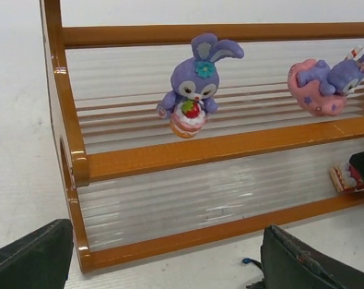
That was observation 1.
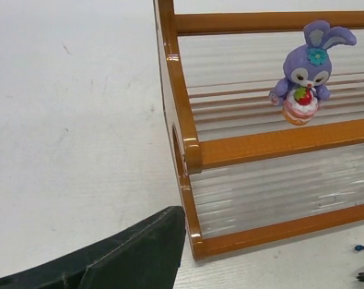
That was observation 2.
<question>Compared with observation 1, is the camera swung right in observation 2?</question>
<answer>no</answer>
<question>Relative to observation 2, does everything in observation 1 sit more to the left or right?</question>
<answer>left</answer>
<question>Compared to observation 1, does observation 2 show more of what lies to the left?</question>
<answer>yes</answer>
